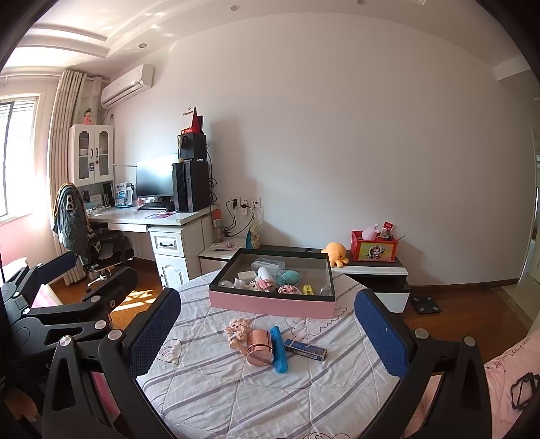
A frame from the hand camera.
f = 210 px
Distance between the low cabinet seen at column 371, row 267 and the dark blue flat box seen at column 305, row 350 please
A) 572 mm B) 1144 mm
B

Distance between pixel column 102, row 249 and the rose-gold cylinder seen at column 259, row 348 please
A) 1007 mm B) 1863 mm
B

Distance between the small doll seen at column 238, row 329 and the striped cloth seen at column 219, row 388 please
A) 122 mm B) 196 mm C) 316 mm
A

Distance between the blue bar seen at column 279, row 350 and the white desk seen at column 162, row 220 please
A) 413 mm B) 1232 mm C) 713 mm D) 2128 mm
B

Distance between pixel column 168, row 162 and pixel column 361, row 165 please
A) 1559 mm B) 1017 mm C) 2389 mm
A

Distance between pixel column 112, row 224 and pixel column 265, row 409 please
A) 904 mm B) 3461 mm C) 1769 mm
C

